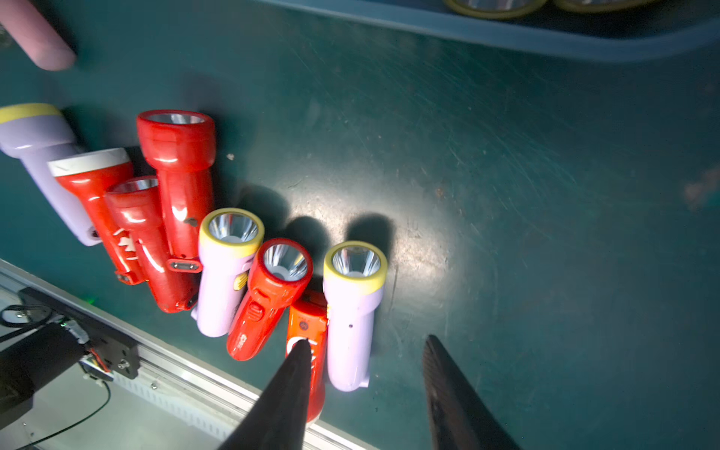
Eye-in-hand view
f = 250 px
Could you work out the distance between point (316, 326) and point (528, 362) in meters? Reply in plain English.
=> The Euclidean distance from point (316, 326) to point (528, 362) measures 0.173 m.
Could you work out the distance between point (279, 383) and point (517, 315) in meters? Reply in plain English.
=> The Euclidean distance from point (279, 383) to point (517, 315) measures 0.188 m.
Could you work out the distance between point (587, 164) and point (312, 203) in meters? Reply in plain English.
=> The Euclidean distance from point (587, 164) to point (312, 203) measures 0.182 m.
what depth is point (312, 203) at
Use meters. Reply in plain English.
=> Seen from the camera, point (312, 203) lies at a depth of 0.204 m.
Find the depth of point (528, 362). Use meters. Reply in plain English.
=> The camera depth at point (528, 362) is 0.202 m.
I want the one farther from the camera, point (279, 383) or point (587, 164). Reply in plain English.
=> When point (279, 383) and point (587, 164) are compared by camera distance, the farther is point (587, 164).
